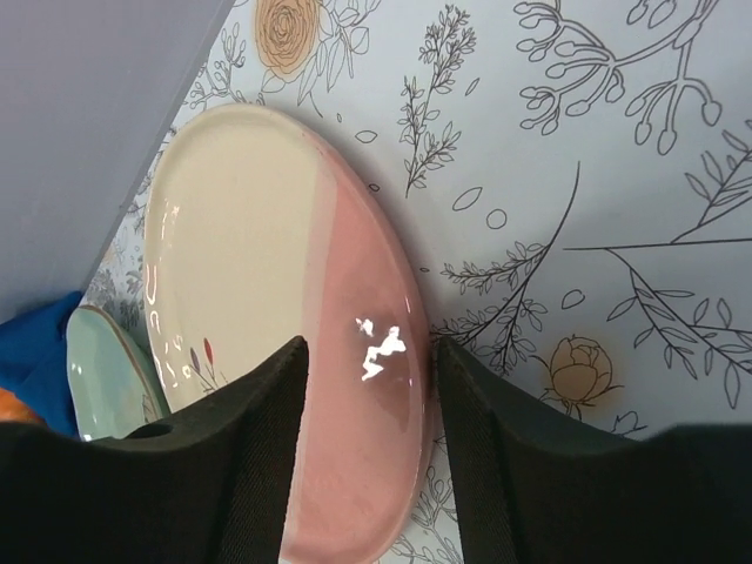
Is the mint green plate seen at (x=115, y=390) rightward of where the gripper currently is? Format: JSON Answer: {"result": false}
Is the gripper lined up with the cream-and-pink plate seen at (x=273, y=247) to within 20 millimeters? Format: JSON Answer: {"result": false}
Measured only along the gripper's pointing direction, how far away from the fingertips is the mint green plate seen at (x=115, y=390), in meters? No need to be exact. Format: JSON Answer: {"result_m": 0.09}
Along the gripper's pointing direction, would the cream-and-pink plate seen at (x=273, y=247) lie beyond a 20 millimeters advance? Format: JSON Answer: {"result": true}
